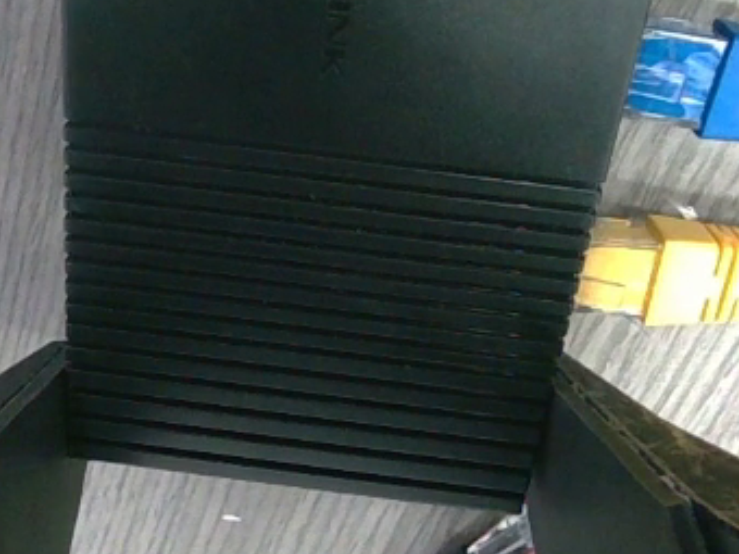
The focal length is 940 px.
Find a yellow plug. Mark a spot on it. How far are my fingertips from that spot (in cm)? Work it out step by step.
Where the fingertips would meet: at (294, 361), depth ≈ 14.9 cm
Yellow plug: at (677, 270), depth ≈ 12.5 cm
Ahead = object depth − fingertip depth = 12.5 − 14.9 = -2.4 cm
Right of the fingertips ≈ 5.1 cm
Down from the fingertips ≈ -1.5 cm
Straight-line distance = √(ahead² + right² + down²) = √((-2.4)² + 5.1² + (-1.5)²) = 5.8 cm
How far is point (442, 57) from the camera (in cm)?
10.5
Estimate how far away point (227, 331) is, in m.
0.12
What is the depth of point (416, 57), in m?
0.10
